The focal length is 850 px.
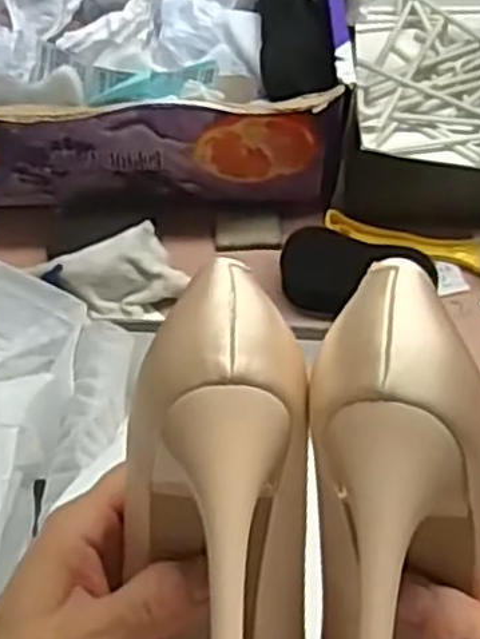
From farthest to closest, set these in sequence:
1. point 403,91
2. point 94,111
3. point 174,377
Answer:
1. point 403,91
2. point 94,111
3. point 174,377

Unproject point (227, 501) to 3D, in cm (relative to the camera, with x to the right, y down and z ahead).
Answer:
(-0.4, 5.6, 27.3)

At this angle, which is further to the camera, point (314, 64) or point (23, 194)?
point (23, 194)

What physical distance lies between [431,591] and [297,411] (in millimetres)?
76

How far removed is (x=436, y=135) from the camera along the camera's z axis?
0.80 m

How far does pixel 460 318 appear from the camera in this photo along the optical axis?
2.325 ft

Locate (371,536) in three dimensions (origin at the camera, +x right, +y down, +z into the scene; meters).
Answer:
(0.039, 0.065, 0.268)

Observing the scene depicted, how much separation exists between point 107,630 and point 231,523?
65mm

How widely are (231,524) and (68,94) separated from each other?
1.506ft

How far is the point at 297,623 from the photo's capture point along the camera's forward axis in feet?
1.15

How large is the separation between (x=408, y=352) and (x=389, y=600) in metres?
0.07

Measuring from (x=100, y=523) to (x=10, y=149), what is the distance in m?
0.43

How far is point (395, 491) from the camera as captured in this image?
268 millimetres

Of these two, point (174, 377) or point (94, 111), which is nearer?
point (174, 377)

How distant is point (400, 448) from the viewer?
26.8cm

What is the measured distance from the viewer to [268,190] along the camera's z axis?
2.401 ft

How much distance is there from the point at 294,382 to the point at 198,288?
4.8 centimetres

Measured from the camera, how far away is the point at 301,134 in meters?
0.68

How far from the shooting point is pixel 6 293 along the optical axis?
59.9 centimetres

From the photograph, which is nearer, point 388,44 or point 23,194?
point 23,194

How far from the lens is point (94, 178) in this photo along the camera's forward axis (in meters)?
0.72

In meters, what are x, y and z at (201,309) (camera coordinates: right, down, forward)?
(-0.014, -0.004, 0.297)

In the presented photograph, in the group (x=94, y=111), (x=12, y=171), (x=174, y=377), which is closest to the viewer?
(x=174, y=377)
